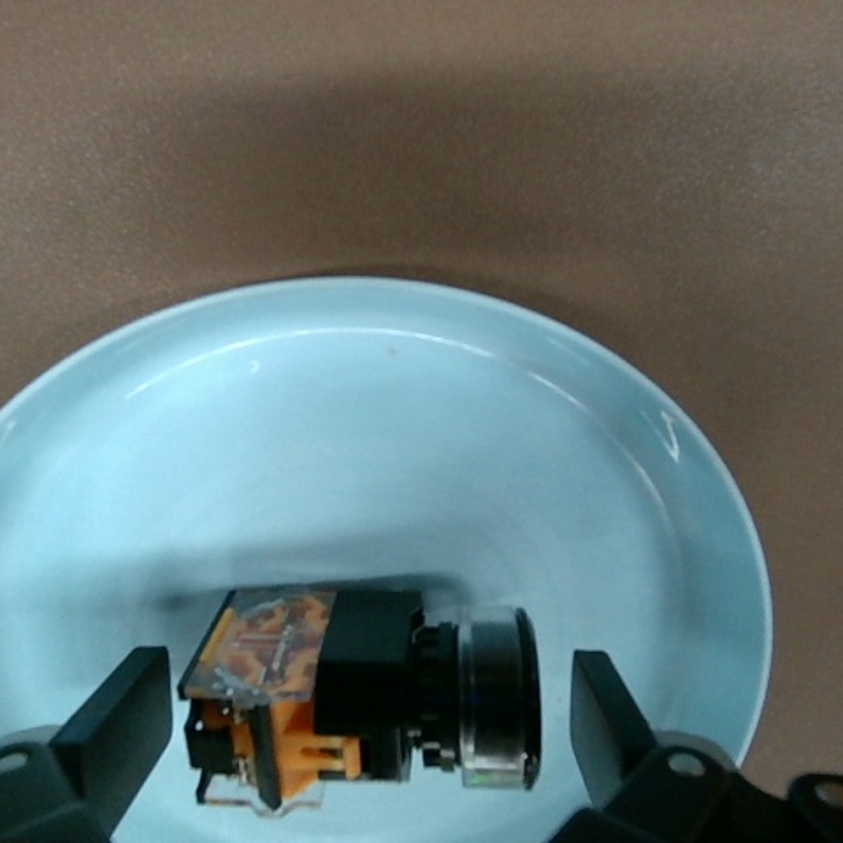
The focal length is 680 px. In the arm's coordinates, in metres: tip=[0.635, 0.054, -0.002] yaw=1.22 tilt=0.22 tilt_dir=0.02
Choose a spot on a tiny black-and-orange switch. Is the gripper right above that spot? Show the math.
Tiny black-and-orange switch: pixel (355, 705)
Where the gripper would land: (370, 678)
Error right in the picture ≈ -0.003 m
Error up in the picture ≈ 0.022 m (measured parallel to the ground, though from here the point appears below the landing spot)
Picture right, in the arm's axes = (cos(yaw), sin(yaw)) = (cos(1.22), sin(1.22)) = (0.344, 0.939)
Picture up, in the arm's axes = (-sin(yaw), cos(yaw)) = (-0.939, 0.344)
Move = error right * picture right + error up * picture up = -0.003 * (0.344, 0.939) + 0.022 * (-0.939, 0.344) = (-0.022, 0.005) m
Target = tip + move = (0.635, 0.054) + (-0.022, 0.005) = (0.613, 0.059) m
Distance to move = sqrt((-0.022)^2 + 0.005^2) = 0.023 m
Lined up (within 0.02 m)? 0.023 >= 0.02, so no
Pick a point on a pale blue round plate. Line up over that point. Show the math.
Pale blue round plate: pixel (373, 404)
Where the gripper would land: (370, 678)
Error right in the picture ≈ 0.002 m
Error up in the picture ≈ 0.072 m
Picture right, in the arm's axes = (cos(yaw), sin(yaw)) = (cos(1.22), sin(1.22)) = (0.344, 0.939)
Picture up, in the arm's axes = (-sin(yaw), cos(yaw)) = (-0.939, 0.344)
Move = error right * picture right + error up * picture up = 0.002 * (0.344, 0.939) + 0.072 * (-0.939, 0.344) = (-0.067, 0.027) m
Target = tip + move = (0.635, 0.054) + (-0.067, 0.027) = (0.568, 0.081) m
Distance to move = sqrt((-0.067)^2 + 0.027^2) = 0.072 m
Lined up before the move (within 0.02 m)? 0.072 >= 0.02, so no
